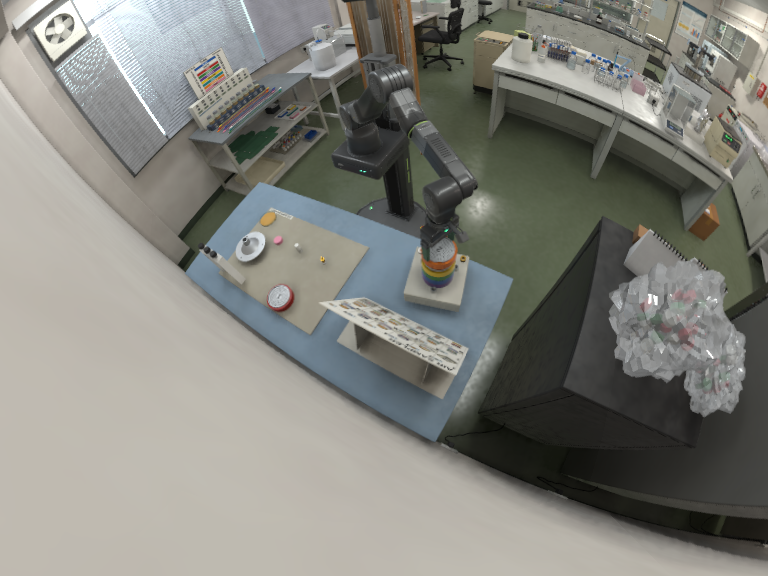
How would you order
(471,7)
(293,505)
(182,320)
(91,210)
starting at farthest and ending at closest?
1. (471,7)
2. (91,210)
3. (182,320)
4. (293,505)

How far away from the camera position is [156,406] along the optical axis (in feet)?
0.28

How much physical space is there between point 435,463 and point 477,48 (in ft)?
11.79

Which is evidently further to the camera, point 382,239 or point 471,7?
point 471,7

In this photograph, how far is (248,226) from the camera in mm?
1376

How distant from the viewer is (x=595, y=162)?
2106mm

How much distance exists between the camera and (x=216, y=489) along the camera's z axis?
6.7cm

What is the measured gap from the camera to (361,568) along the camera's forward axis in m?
0.07

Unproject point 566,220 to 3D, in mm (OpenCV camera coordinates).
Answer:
(1437, -532, 2022)

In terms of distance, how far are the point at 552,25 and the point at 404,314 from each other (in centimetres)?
587.1

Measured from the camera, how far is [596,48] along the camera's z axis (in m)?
3.06

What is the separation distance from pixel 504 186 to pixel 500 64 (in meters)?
1.06

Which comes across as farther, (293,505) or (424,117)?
(424,117)

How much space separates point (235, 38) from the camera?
1816mm

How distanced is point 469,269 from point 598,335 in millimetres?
606

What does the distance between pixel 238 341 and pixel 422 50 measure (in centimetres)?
492.8

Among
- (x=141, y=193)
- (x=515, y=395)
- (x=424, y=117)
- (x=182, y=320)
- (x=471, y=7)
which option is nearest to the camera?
(x=182, y=320)

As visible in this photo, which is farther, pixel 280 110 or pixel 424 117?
pixel 280 110

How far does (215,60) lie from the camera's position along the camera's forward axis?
1756 mm

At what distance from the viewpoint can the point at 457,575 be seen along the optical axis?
0.08 metres

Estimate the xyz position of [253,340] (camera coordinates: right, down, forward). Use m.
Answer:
(-0.368, 0.148, 0.783)

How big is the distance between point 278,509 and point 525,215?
2388 mm

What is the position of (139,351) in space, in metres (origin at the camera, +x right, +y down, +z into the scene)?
(-0.128, 0.033, 0.118)
